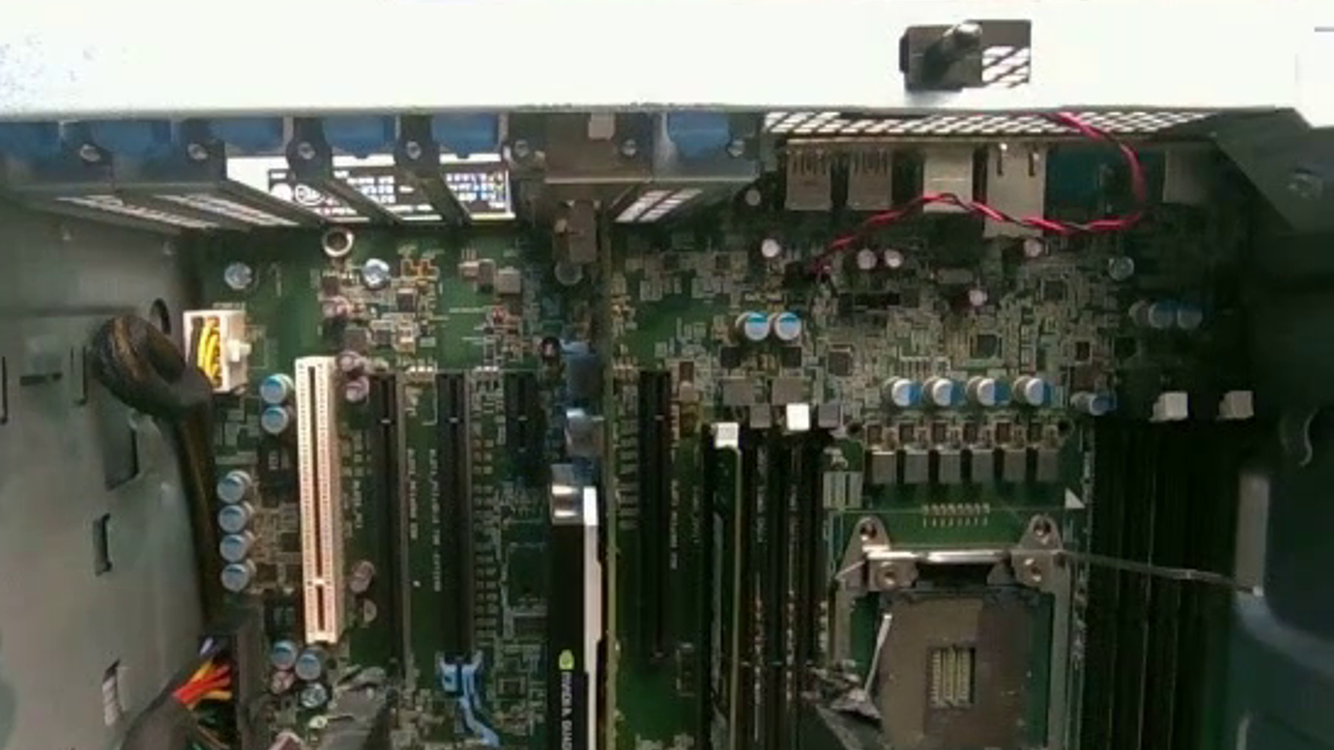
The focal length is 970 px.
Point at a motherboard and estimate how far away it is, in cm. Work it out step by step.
Position in the image: (494, 382)
Endpoints: (223, 564), (1075, 557)
Size in pixels = √((1075 − 223)² + (564 − 557)²) = 852 px
Physical size ≈ 26.7 cm
Depth = focal length × physical size / size in pixels = 970 × 26.7 / 852 = 30.4 cm
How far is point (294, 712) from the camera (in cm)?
30.4
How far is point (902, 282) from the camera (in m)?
0.29
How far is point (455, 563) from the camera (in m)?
0.30
